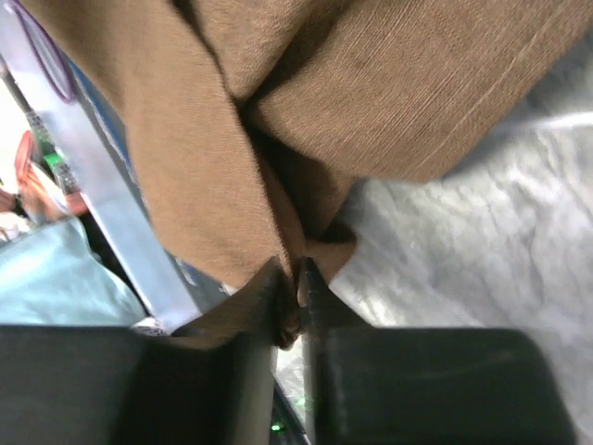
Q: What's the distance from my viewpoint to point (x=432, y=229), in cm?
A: 14.4 centimetres or so.
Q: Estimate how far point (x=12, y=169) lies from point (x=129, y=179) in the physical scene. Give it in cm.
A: They're about 66.8 centimetres apart.
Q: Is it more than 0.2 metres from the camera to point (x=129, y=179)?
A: Yes.
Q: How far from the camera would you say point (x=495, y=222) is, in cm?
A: Point (x=495, y=222) sits about 12.3 centimetres away.
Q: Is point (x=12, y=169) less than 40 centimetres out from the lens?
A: No.
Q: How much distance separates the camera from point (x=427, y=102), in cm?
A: Somewhere near 10.8 centimetres.
